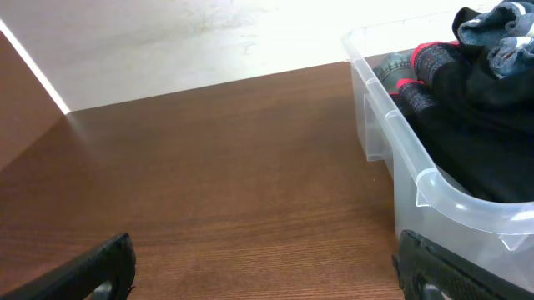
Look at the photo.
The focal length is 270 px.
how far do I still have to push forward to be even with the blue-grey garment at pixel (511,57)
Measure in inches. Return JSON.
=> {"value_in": 5.0}
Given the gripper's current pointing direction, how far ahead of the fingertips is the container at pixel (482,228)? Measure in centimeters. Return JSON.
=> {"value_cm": 1.8}
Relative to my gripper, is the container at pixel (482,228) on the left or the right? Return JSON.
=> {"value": "right"}
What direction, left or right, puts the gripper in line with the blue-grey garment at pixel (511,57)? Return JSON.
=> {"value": "right"}
